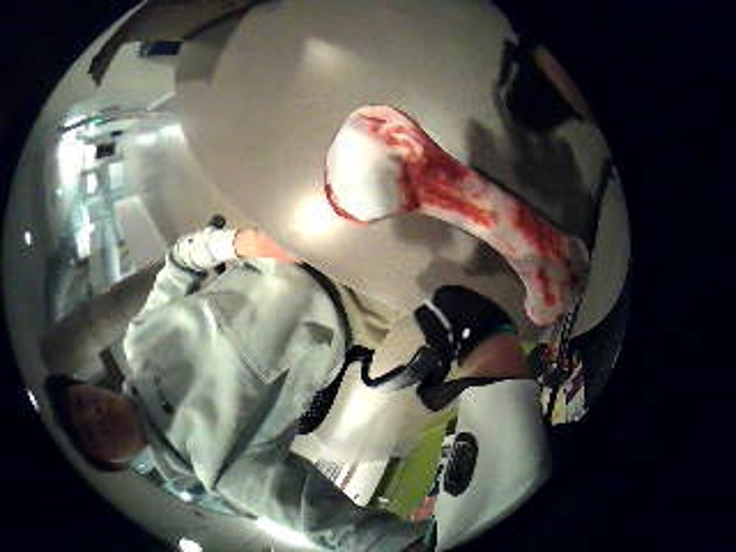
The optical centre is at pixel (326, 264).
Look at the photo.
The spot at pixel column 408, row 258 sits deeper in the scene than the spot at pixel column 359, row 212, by 1.1 inches.
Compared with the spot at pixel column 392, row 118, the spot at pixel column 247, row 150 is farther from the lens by 2.9 inches.
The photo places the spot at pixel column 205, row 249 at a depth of 13.5 inches.
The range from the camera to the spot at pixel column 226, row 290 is 14.6 inches.
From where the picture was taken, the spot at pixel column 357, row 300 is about 15.8 inches away.
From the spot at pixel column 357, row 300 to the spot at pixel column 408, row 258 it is 11.8 inches.
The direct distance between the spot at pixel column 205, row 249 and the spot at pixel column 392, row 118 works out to 16.1 inches.
